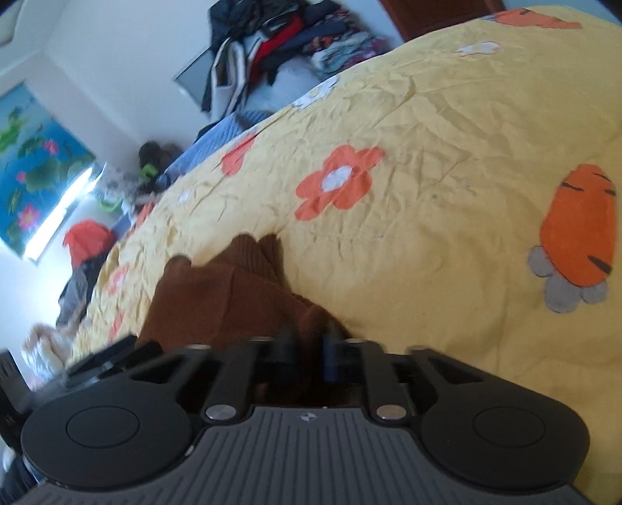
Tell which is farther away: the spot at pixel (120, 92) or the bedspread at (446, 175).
The spot at pixel (120, 92)
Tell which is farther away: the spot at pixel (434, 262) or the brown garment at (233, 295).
The brown garment at (233, 295)
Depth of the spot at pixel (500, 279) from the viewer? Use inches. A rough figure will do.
5 inches
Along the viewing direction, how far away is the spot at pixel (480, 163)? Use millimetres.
158 millimetres
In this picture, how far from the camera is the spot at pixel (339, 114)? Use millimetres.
338 millimetres
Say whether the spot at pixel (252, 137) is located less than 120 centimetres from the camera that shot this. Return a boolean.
True
